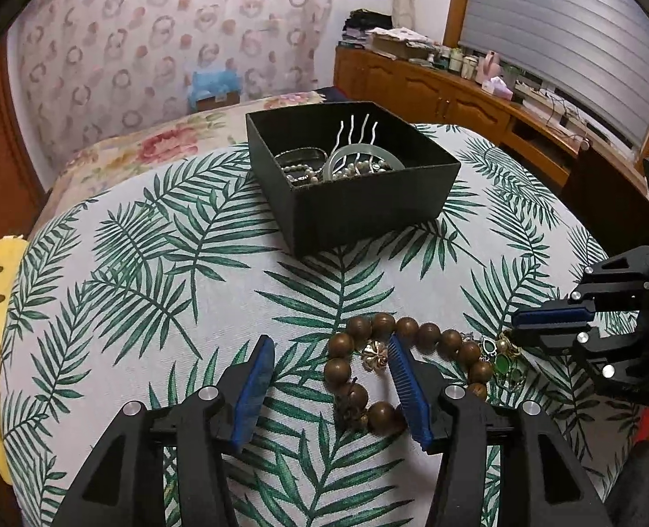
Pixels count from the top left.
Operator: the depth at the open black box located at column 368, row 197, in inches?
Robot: Close to 6.2 inches.
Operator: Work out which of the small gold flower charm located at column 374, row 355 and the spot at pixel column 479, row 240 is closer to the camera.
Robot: That would be the small gold flower charm located at column 374, row 355.
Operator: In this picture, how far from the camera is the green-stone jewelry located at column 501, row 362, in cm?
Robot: It's about 13.0 centimeters away.
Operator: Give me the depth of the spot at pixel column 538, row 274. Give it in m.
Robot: Its depth is about 0.184 meters.
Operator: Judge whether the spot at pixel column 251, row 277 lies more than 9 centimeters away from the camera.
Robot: yes
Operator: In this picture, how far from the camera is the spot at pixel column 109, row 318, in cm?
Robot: 13.6 centimeters or so.
